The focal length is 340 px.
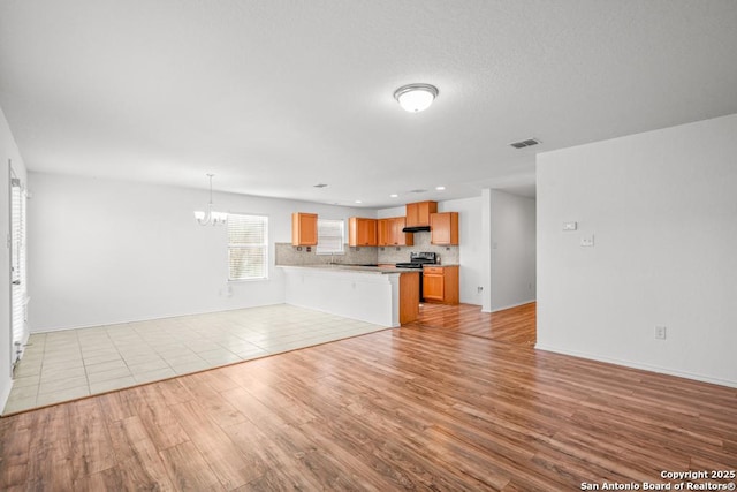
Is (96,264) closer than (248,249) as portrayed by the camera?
Yes

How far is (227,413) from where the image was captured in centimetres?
265

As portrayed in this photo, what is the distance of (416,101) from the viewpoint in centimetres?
248

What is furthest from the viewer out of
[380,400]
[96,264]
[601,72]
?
[96,264]

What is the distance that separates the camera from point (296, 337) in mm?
4910

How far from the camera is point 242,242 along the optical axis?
7395 millimetres

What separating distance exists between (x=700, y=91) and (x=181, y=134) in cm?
449

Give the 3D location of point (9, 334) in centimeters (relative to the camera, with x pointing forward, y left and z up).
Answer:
(316, 334, -83)

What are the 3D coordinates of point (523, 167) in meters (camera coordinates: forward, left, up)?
(4.83, -2.21, 1.11)

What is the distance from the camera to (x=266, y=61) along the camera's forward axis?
83.9 inches

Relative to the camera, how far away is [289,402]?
2.81m

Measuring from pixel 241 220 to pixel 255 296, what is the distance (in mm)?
1694

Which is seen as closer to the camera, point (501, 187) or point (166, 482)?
point (166, 482)

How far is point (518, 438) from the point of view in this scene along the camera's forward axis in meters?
2.24

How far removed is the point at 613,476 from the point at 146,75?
375 centimetres

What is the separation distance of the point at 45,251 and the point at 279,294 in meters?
4.08

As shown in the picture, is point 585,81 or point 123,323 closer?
point 585,81

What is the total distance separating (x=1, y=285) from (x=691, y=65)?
17.7 ft

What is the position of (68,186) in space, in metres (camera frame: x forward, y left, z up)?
(5.36, 4.74, 0.95)

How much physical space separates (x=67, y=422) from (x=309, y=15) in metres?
3.27

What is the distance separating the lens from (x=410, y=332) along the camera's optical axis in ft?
17.0

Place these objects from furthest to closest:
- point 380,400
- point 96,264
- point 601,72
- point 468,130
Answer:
point 96,264
point 468,130
point 380,400
point 601,72

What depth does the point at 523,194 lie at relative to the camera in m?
7.25
